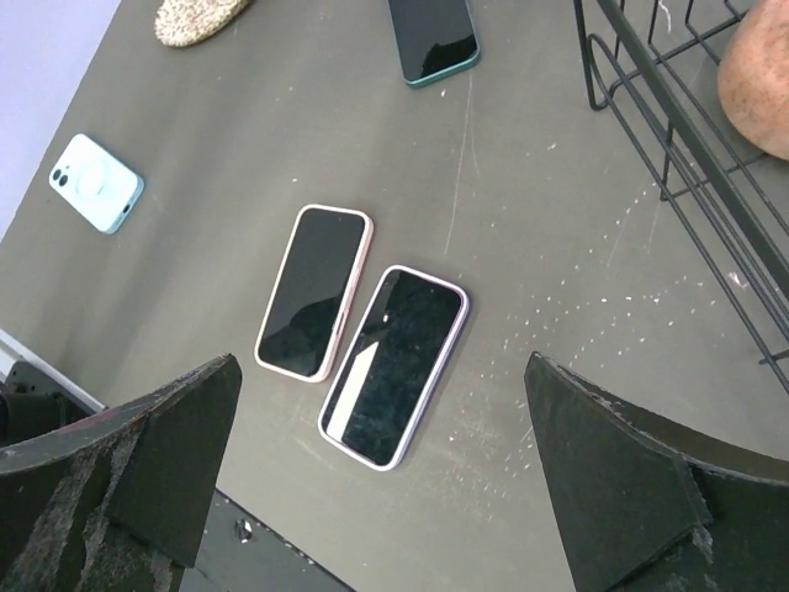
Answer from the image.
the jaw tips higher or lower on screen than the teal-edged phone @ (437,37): lower
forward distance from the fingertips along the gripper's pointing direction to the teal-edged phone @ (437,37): 15.1 in
